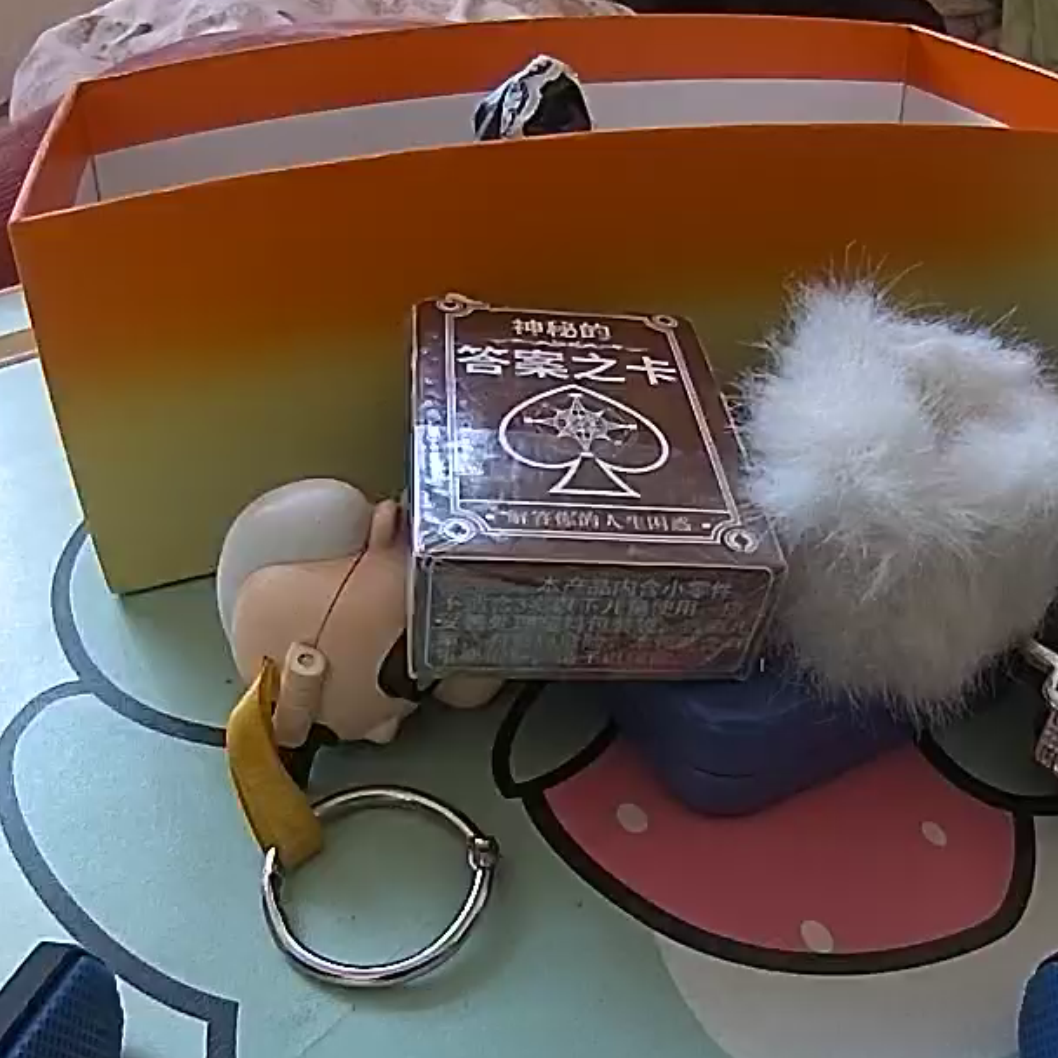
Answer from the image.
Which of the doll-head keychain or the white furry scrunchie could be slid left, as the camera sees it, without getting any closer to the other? the doll-head keychain
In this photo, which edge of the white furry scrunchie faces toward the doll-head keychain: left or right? left
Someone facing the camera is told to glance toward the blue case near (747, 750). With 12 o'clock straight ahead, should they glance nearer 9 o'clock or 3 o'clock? 9 o'clock
